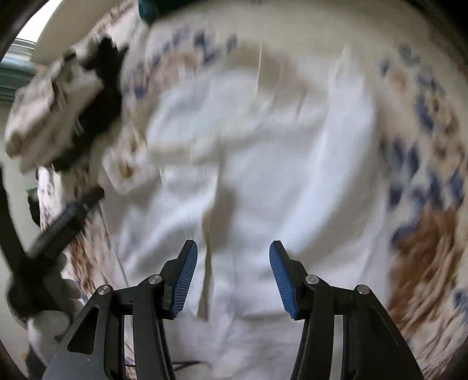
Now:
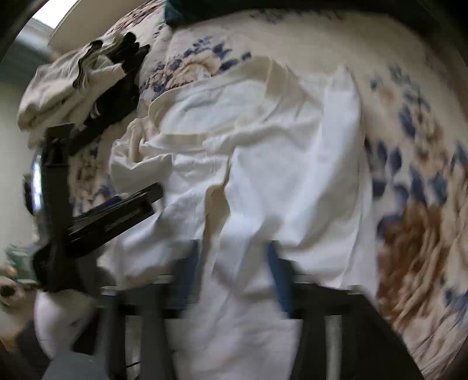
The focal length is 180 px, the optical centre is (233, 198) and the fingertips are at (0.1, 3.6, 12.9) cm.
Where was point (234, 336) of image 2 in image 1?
[244, 350]
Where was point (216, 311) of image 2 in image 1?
[226, 329]
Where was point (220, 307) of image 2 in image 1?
[229, 327]
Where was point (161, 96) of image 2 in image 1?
[142, 101]
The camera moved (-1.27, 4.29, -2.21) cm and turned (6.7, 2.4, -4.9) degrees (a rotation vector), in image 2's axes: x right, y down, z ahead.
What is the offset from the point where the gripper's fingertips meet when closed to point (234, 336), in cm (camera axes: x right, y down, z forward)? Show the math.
In image 1: (244, 350)
Lens distortion: too large to triangulate
Estimated depth ≈ 15.6 cm
Right of the camera ≈ 0.1 cm
Down from the camera ≈ 15.3 cm
From the fingertips = (right, down, depth) − fingertips = (0.1, 15.3, 15.6) − (0.1, 3.6, 12.9) = (0.0, 11.7, 2.7) cm
Would closing now pinch that exact spot? no
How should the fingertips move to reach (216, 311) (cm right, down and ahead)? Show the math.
In image 1: (226, 329)
Lens distortion: too large to triangulate
Estimated depth ≈ 17.1 cm
Right of the camera ≈ -1.8 cm
Down from the camera ≈ 12.6 cm
From the fingertips = (right, down, depth) − fingertips = (-1.8, 12.6, 17.1) − (0.1, 3.6, 12.9) = (-1.9, 9.0, 4.2) cm
Would closing now pinch that exact spot? no
